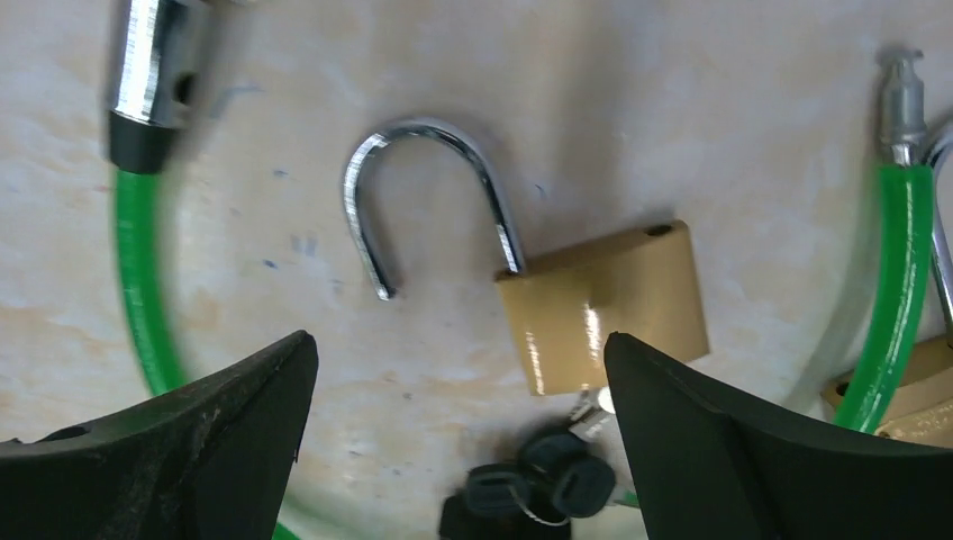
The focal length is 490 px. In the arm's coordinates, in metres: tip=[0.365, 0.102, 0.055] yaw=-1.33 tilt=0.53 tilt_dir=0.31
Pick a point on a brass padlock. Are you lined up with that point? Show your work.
Brass padlock: pixel (614, 284)
Going straight down, the gripper lands at: (469, 294)
Gap right in the image ≈ 0.049 m
Gap up in the image ≈ 0.012 m
Image right, in the arm's axes = (cos(yaw), sin(yaw)) = (cos(-1.33), sin(-1.33)) = (0.238, -0.971)
Image up, in the arm's axes = (-sin(yaw), cos(yaw)) = (0.971, 0.238)
Move = gap right × image right + gap up × image up = 0.049 × (0.238, -0.971) + 0.012 × (0.971, 0.238) = (0.023, -0.045) m
New position = tip + move = (0.365, 0.102) + (0.023, -0.045) = (0.388, 0.057) m
Length of the move = √(0.023² + (-0.045)²) = 0.051 m
Lined up (within 0.02 m)? 0.051 ≥ 0.02, so no
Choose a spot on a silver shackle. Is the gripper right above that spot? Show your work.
Silver shackle: pixel (432, 128)
Going straight down, the gripper lands at: (469, 294)
Gap right in the image ≈ -0.012 m
Gap up in the image ≈ 0.061 m
Image right, in the arm's axes = (cos(yaw), sin(yaw)) = (cos(-1.33), sin(-1.33)) = (0.238, -0.971)
Image up, in the arm's axes = (-sin(yaw), cos(yaw)) = (0.971, 0.238)
Move = gap right × image right + gap up × image up = -0.012 × (0.238, -0.971) + 0.061 × (0.971, 0.238) = (0.056, 0.026) m
New position = tip + move = (0.365, 0.102) + (0.056, 0.026) = (0.421, 0.128) m
Length of the move = √(0.056² + 0.026²) = 0.062 m
Lined up (within 0.02 m)? 0.062 ≥ 0.02, so no
